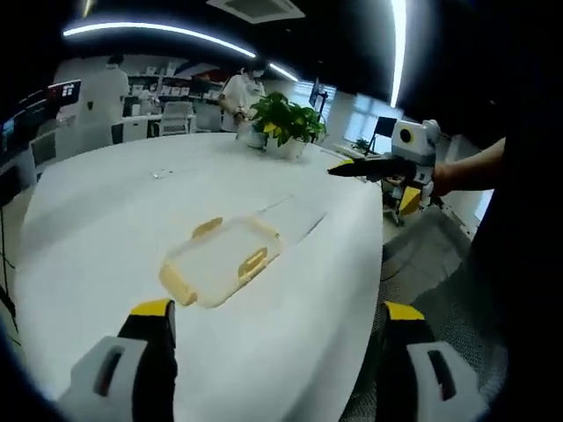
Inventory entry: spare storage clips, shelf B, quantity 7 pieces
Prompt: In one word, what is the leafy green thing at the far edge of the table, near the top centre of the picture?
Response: Plant

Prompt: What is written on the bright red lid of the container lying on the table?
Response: The lid isn't red; it's clear.

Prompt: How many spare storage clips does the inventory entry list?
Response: The entry lists 7 pieces.

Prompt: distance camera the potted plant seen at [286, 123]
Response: 778 mm

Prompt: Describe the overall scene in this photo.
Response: A wide-angle view shows a bright office-like room with a large pale tabletop holding a clear item with yellowish clips. People and shelves are visible in the background, along with greenery and strip lights overhead. An arm reaches in from the right with a gripper-like device, and two gripper fingers show at the bottom.

